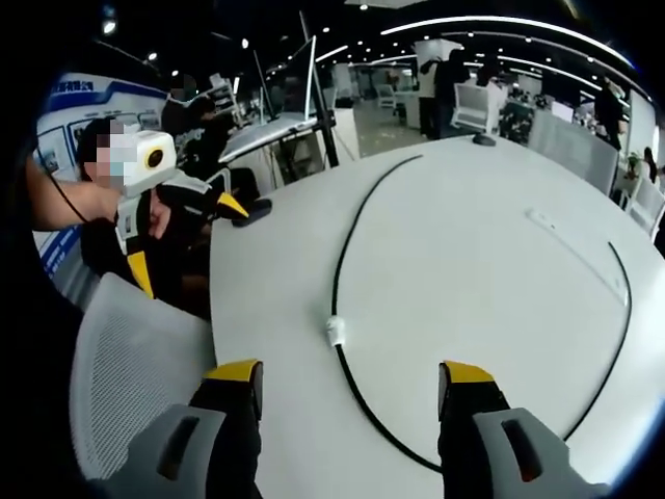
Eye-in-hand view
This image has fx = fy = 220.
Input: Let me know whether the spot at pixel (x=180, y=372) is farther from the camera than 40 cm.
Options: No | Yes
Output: No
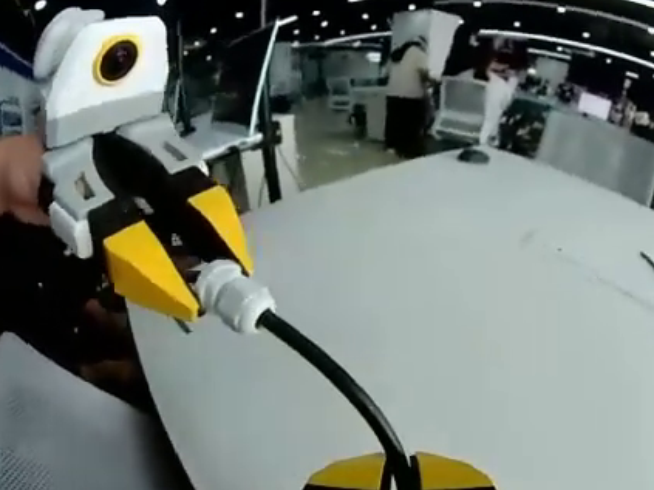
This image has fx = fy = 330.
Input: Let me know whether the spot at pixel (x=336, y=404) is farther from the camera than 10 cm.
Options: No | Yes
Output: Yes
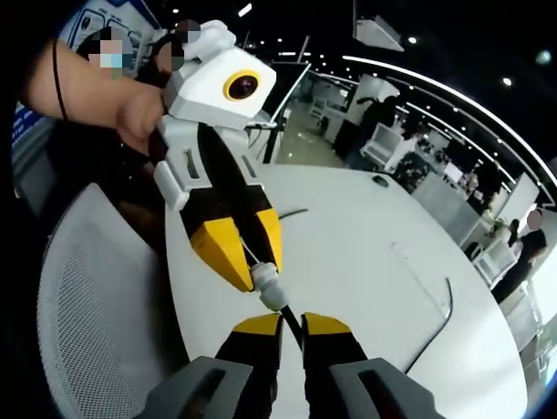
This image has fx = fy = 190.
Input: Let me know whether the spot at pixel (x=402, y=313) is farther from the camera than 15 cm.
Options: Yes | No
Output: Yes
